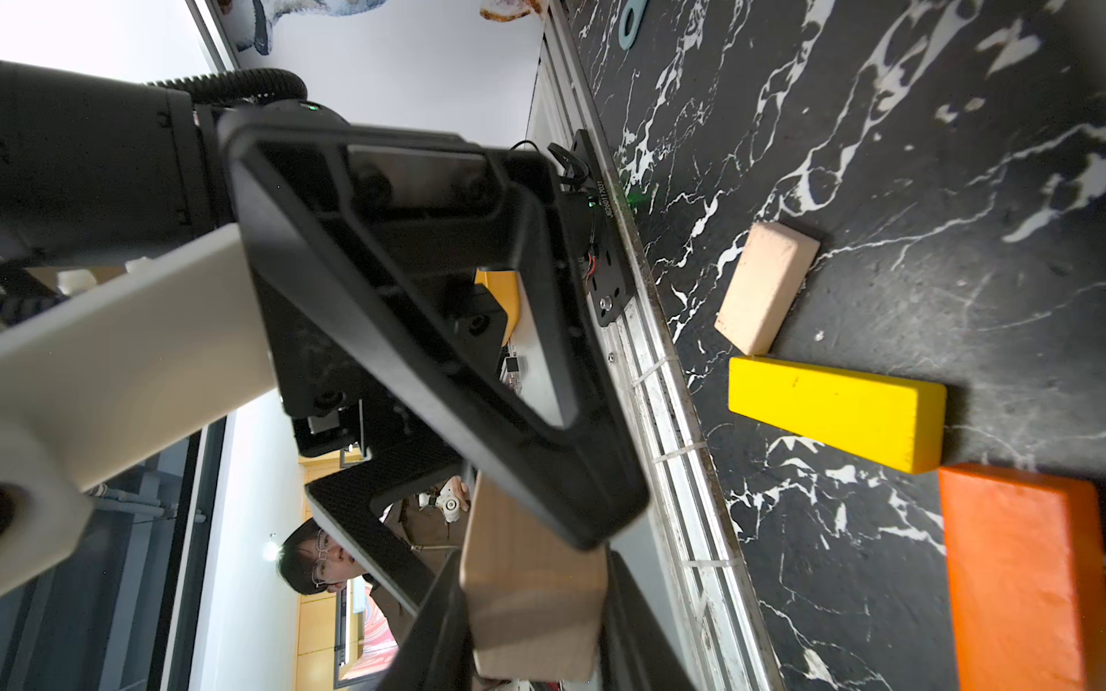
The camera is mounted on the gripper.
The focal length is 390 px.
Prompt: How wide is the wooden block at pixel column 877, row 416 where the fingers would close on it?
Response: Around 3.1 centimetres

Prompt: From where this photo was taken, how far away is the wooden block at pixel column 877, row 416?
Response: Around 14.8 centimetres

